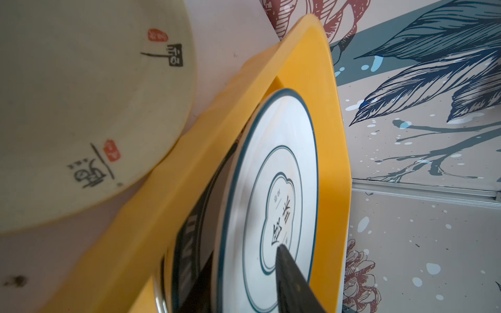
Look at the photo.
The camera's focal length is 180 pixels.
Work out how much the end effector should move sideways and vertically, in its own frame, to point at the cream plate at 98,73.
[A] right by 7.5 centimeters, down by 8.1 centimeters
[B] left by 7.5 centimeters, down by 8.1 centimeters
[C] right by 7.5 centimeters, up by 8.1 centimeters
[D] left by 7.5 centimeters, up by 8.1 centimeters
D
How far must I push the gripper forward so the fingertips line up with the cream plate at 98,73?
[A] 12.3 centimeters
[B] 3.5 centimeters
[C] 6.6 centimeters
B
